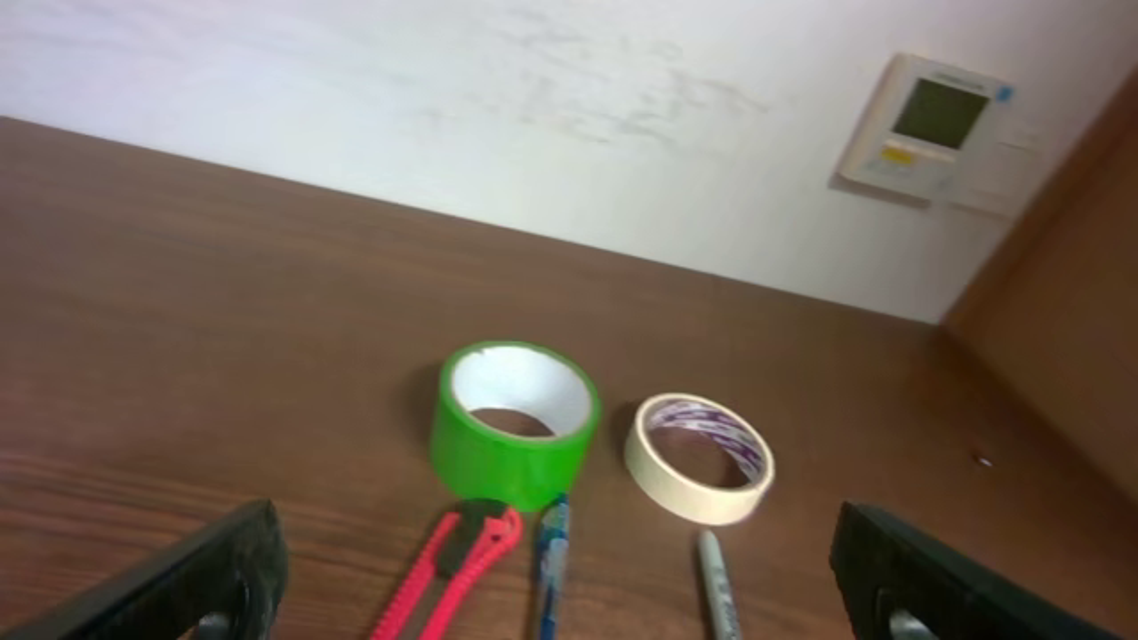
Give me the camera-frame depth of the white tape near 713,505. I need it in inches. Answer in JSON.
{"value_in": 12.9}

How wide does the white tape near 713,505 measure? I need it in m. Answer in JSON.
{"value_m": 0.085}

